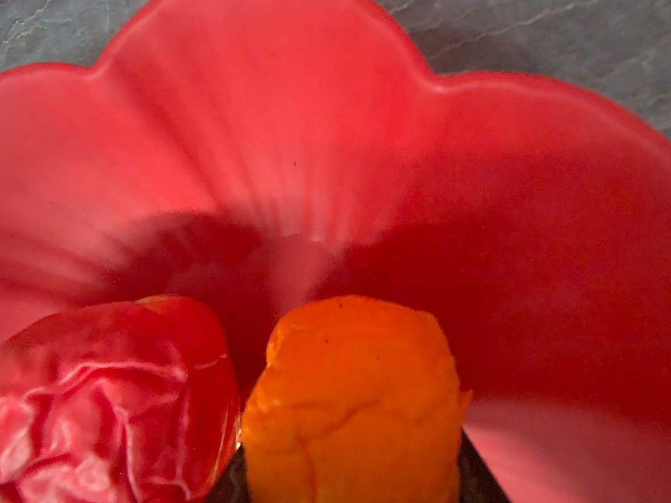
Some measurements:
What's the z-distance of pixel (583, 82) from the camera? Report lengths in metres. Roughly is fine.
Looking through the camera, pixel (583, 82) is about 0.12m away.
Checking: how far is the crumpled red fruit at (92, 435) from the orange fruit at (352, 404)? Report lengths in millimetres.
The real-world distance between the crumpled red fruit at (92, 435) and the orange fruit at (352, 404) is approximately 61mm.
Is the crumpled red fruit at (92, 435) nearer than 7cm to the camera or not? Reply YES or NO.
NO
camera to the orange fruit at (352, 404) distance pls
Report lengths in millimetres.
The depth of the orange fruit at (352, 404) is 72mm.
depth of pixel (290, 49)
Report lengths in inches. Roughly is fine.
Measured from the camera, pixel (290, 49) is 4in away.
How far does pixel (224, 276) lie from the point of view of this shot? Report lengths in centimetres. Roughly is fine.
The distance from the camera to pixel (224, 276) is 14cm.
